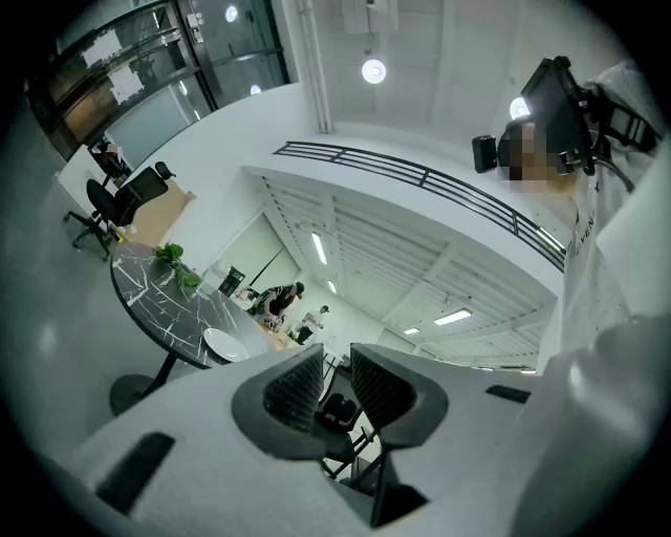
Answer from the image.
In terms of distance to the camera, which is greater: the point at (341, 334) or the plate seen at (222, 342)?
The point at (341, 334)
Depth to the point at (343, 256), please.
12.8ft
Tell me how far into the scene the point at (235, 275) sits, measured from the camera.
11.3ft
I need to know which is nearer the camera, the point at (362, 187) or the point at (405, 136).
The point at (362, 187)
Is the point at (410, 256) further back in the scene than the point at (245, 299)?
No
